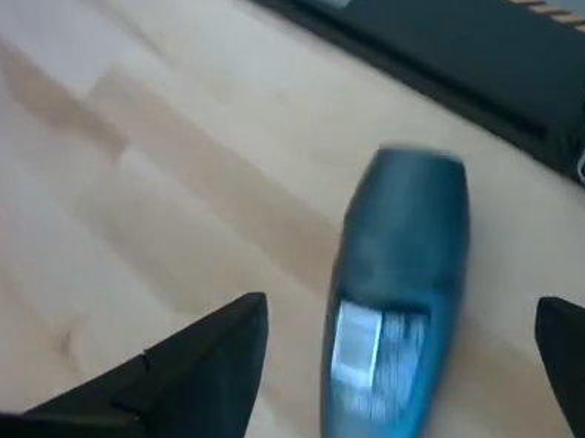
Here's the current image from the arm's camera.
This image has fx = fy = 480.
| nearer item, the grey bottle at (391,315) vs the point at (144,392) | the point at (144,392) |
